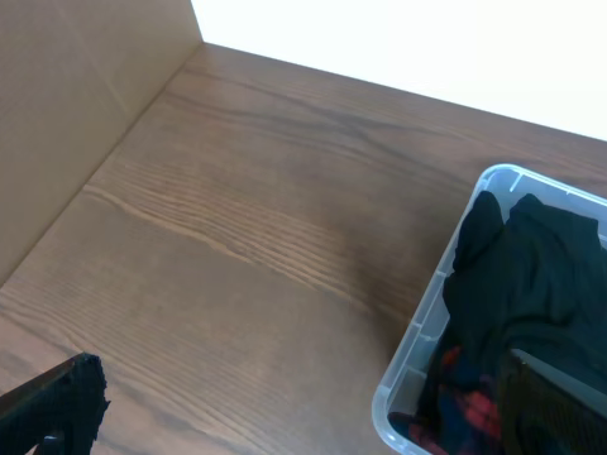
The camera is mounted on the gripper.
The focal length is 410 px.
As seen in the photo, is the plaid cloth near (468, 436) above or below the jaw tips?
below
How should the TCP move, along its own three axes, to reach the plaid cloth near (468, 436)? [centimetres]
12.8 right; 18.8 down; 12.4 forward
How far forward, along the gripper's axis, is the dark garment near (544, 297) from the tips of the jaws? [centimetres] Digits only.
19.2
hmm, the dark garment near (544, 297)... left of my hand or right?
right
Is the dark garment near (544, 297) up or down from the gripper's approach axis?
down
